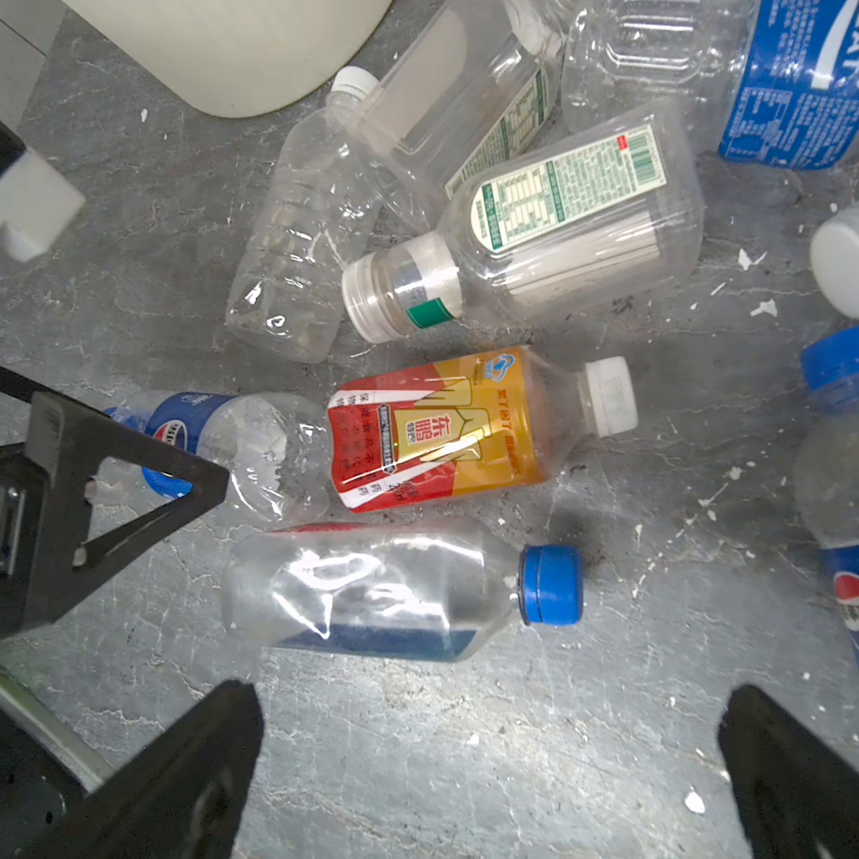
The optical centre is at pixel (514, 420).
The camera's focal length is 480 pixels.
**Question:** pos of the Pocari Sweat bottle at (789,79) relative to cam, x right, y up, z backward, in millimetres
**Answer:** (112, 122, -179)

